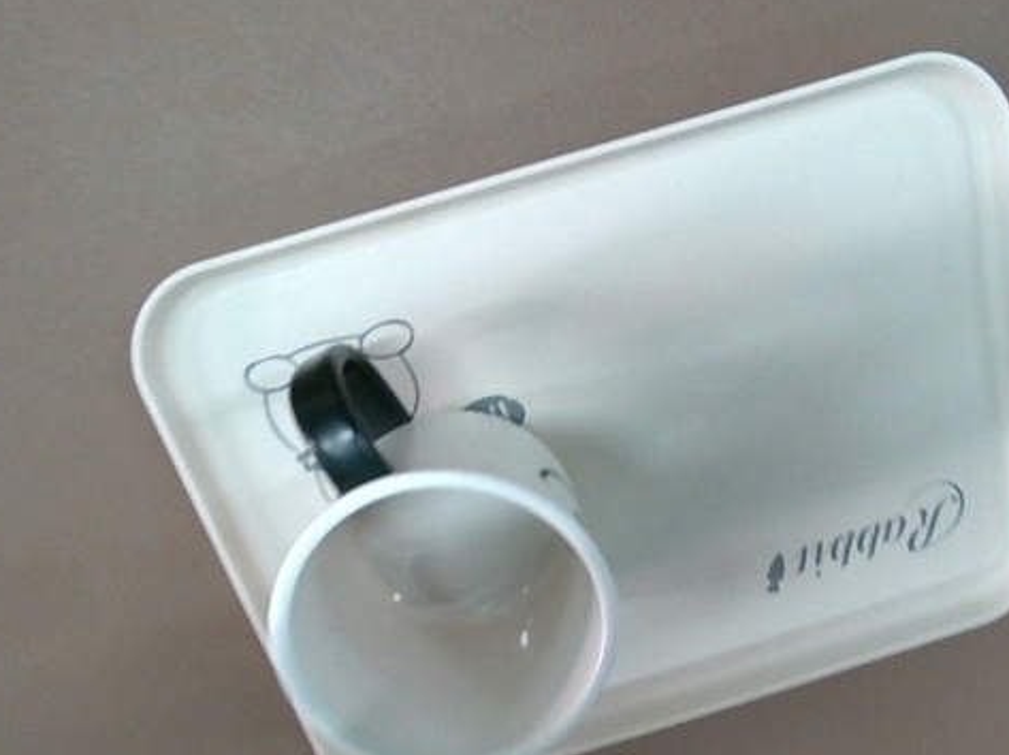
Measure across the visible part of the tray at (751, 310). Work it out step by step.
Physical size ~ 22.3 cm
Opposite edges: (548, 160), (709, 711)
Size in the image = sqrt((709 - 548)**2 + (711 - 160)**2) = 574 px
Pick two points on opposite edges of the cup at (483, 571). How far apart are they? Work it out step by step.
Physical size ~ 8.7 cm
Opposite edges: (290, 553), (612, 584)
Size in the image = sqrt((612 - 290)**2 + (584 - 553)**2) = 323 px
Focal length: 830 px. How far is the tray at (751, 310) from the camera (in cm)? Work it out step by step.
Depth = focal length * physical size / size in the image = 830 * 22.3 / 574 = 32.2 cm
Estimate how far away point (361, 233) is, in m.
0.273
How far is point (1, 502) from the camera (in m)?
0.286
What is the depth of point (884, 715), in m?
0.362
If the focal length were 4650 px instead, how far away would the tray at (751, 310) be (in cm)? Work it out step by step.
Depth = focal length * physical size / size in the image = 4650 * 22.3 / 574 = 180.7 cm
